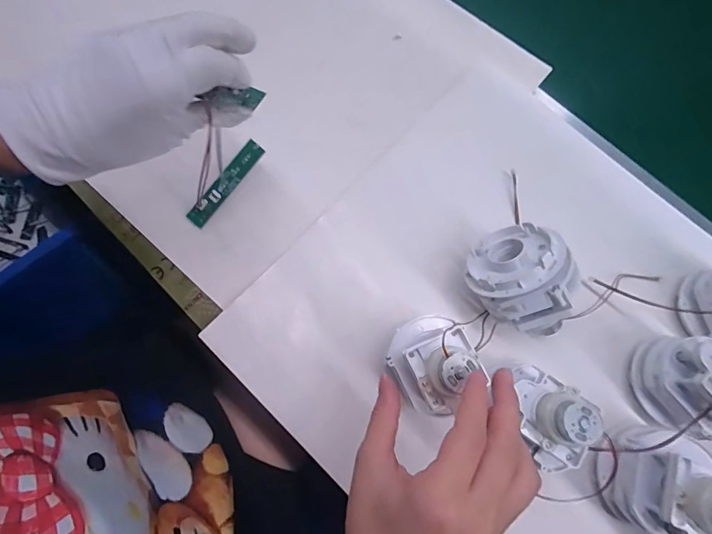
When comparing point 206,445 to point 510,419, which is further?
point 206,445

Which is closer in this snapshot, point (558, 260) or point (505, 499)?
point (505, 499)

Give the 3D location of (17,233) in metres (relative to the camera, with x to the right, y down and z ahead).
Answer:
(-0.703, -0.070, 0.745)

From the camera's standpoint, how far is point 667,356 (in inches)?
12.83

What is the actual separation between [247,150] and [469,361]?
0.780ft

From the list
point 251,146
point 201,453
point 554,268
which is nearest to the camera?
point 554,268

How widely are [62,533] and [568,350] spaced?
1.224 ft

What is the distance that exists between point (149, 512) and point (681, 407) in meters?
0.40

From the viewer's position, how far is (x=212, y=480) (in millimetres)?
364

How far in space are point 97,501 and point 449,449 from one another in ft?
0.72

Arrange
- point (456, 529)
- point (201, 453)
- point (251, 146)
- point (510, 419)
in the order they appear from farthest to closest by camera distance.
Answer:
point (201, 453)
point (251, 146)
point (510, 419)
point (456, 529)

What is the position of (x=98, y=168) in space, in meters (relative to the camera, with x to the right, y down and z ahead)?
(-0.153, -0.059, 0.215)

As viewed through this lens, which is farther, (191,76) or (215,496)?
(215,496)

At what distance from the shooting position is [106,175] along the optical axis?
1.023ft

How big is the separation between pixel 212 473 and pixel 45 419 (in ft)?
0.56

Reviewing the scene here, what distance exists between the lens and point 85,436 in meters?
0.27

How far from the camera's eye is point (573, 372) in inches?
13.75

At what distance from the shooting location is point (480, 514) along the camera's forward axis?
0.662ft

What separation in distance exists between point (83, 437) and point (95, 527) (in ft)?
0.21

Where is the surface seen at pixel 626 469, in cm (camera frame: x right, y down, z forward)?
(18.7, 14.1, 30.9)

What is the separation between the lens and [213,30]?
205 millimetres

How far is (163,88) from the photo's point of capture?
0.20m

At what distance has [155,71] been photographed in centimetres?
19.8
